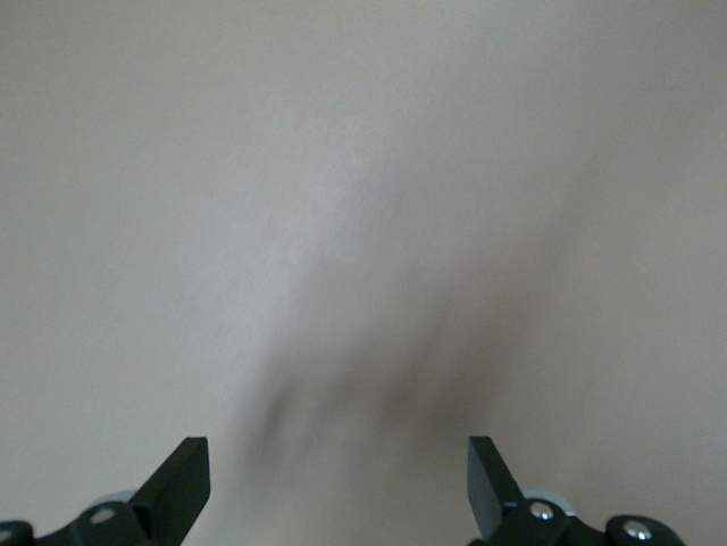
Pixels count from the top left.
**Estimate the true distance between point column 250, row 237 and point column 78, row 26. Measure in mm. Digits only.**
131

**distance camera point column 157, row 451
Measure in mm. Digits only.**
208

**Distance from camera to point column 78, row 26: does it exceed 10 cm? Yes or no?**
Yes.

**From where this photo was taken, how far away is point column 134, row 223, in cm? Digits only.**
21.1

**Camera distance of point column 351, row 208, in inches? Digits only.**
8.5

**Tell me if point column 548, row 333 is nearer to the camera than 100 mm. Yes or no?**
No.

